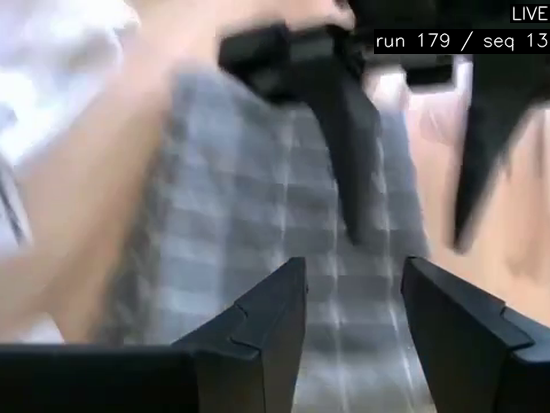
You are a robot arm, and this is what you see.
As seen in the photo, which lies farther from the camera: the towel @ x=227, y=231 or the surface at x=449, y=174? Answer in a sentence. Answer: The surface at x=449, y=174 sits farther back.
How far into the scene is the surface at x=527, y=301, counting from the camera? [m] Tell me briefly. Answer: Depth: 0.253 m.
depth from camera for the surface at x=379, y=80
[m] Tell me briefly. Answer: About 0.318 m.
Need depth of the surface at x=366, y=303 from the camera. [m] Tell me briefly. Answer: Roughly 0.233 m from the viewpoint.
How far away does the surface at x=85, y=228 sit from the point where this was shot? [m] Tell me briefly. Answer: 0.228 m or so.
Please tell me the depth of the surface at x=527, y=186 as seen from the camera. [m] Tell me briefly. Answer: Maybe 0.298 m.
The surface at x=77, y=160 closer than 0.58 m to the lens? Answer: yes
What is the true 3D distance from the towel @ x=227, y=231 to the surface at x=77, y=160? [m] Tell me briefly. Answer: 0.104 m
